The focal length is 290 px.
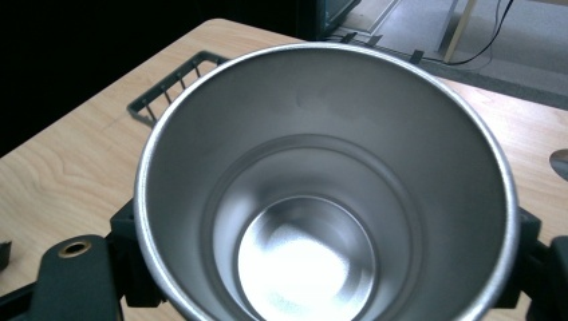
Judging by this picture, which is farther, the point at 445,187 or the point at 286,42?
the point at 286,42

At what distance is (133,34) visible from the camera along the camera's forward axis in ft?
3.229

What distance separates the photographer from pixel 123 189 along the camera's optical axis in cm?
30.2

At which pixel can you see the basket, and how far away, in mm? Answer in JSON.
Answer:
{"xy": [168, 83], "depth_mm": 245}

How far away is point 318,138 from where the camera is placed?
8.0 cm

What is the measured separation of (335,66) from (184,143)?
39mm

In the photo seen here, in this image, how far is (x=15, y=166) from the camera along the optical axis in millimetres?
333

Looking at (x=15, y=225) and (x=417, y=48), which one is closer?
(x=15, y=225)

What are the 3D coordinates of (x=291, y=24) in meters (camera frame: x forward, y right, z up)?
(1.354, 0.040, 0.639)

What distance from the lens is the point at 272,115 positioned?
0.075 m

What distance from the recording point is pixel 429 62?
4.634 feet

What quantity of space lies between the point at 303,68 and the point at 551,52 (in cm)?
188.7

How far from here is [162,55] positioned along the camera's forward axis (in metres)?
0.455

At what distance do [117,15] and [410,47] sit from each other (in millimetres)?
1337

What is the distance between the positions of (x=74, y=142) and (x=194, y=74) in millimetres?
175

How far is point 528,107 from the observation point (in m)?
0.331

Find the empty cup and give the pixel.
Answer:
(322, 201)

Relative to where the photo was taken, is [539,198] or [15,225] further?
[15,225]

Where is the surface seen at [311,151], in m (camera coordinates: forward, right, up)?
(0.083, 0.008, 0.003)
